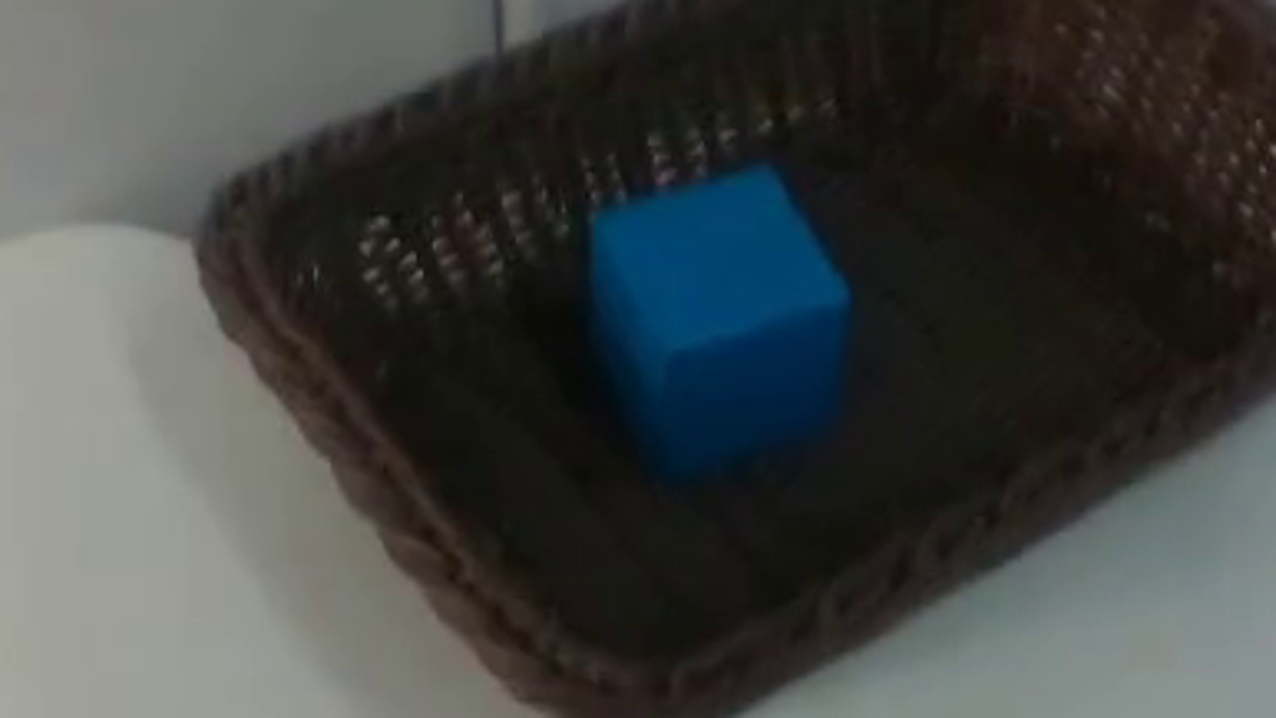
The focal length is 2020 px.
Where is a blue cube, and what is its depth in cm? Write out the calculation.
Pixel: (715, 322)
Edge pixels: (681, 191), (768, 451)
Apparent size = sqrt((768 - 681)^2 + (451 - 191)^2) = 274 px
True size ≈ 6.9 cm
Distance from the camera = focal length * true size / apparent size = 2020 * 6.9 / 274 = 50.9 cm
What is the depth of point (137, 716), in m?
0.496
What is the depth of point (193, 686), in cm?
50.2
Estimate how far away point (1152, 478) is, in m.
0.553
